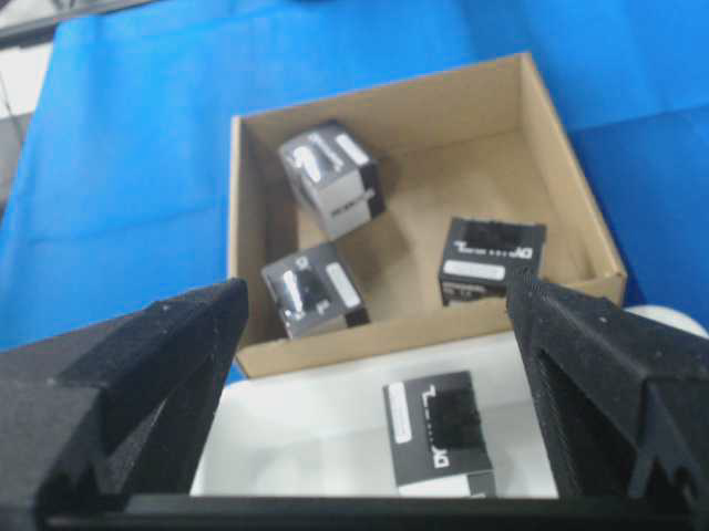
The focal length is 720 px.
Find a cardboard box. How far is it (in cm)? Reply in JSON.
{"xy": [469, 143], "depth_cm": 55.6}
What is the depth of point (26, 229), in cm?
58.7
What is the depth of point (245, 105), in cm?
63.0
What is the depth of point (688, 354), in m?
0.097
